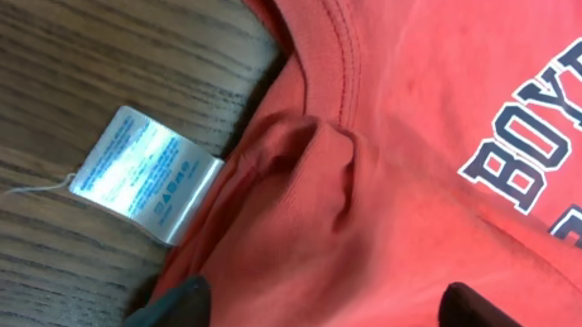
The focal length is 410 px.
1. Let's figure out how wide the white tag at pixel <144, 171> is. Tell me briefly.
Close to 3.7 cm.
